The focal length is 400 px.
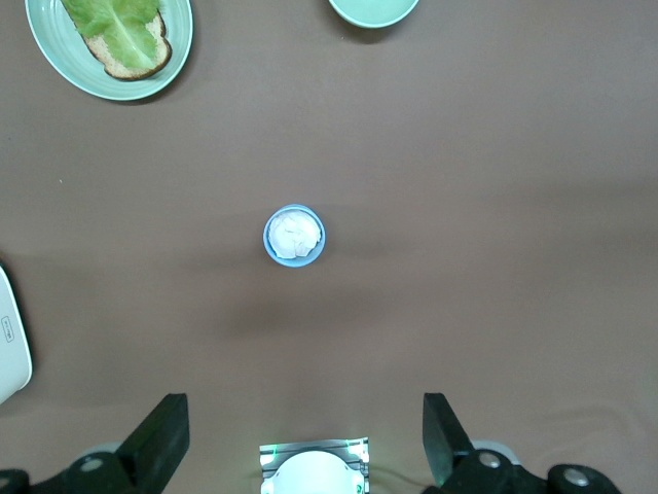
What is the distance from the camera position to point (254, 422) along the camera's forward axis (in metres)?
0.696

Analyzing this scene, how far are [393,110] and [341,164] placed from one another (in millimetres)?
107

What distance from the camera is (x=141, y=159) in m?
0.570

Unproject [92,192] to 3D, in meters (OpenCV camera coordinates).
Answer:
(-0.350, -0.085, 0.575)

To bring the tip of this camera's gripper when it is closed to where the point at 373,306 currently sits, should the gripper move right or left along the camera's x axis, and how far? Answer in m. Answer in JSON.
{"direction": "right", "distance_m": 0.079}

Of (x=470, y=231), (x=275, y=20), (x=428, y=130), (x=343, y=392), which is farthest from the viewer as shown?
(x=343, y=392)

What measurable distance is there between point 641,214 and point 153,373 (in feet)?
2.786

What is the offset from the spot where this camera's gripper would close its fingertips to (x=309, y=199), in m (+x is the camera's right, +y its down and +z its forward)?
(-0.023, -0.141, 0.440)

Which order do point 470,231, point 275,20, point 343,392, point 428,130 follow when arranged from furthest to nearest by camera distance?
point 343,392 → point 470,231 → point 428,130 → point 275,20

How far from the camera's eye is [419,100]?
580 mm

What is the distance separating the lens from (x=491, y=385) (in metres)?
0.716

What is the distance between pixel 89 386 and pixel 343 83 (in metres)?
0.628

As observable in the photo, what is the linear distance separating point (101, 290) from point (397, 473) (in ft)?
2.027

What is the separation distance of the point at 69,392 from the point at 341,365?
454 millimetres

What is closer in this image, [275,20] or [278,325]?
[275,20]

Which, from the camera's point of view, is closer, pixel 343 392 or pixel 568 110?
pixel 568 110

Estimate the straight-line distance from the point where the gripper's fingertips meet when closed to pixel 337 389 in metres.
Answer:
0.557

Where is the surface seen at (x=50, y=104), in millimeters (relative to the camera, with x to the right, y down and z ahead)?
(-386, -201, 541)

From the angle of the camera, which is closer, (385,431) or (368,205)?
(368,205)

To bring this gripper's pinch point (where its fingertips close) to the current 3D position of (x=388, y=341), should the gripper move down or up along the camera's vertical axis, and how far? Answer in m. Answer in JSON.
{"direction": "down", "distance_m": 0.090}

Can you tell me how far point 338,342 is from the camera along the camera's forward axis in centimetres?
66.9

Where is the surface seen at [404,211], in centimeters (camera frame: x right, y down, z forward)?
(11.2, -6.2, 62.1)

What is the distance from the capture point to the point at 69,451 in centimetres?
68.1

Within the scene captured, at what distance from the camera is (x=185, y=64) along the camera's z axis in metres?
0.543

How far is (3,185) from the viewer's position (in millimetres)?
563

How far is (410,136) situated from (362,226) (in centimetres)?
15.3

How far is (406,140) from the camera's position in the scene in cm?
59.4
